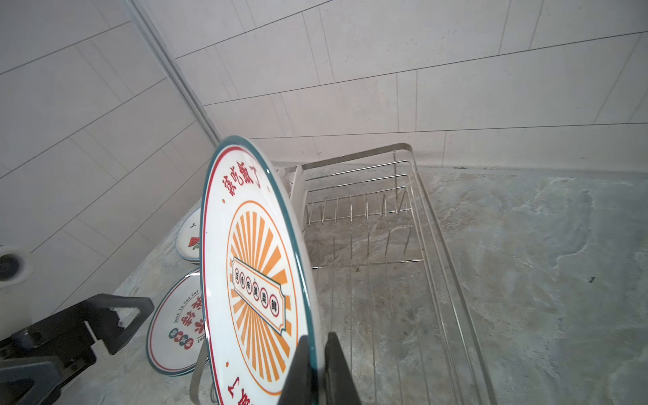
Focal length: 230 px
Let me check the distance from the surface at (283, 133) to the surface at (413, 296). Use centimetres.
55.4 centimetres.

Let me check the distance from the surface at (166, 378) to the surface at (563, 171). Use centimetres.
80.5 centimetres.

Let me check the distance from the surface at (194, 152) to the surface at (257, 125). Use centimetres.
25.7 centimetres.

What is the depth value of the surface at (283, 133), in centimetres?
69.8 centimetres.

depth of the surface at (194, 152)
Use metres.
0.798 metres.

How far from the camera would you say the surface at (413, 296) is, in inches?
14.2 inches.

